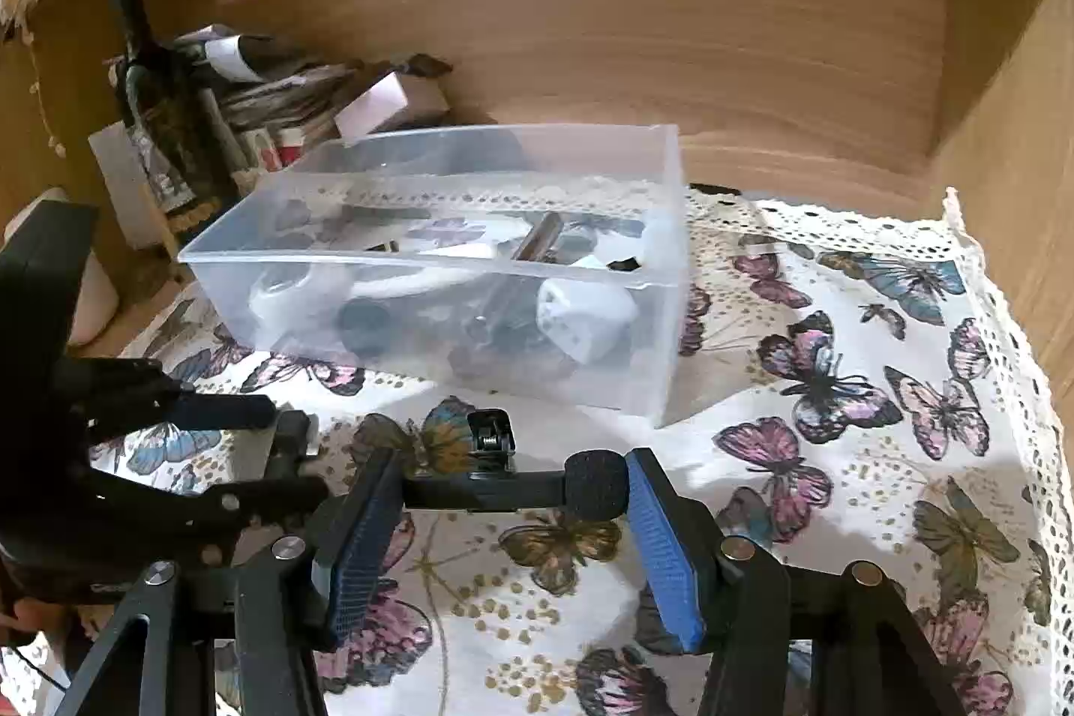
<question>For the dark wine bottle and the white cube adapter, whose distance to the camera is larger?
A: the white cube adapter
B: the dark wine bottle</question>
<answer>B</answer>
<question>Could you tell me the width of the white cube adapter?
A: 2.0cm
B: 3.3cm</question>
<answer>B</answer>
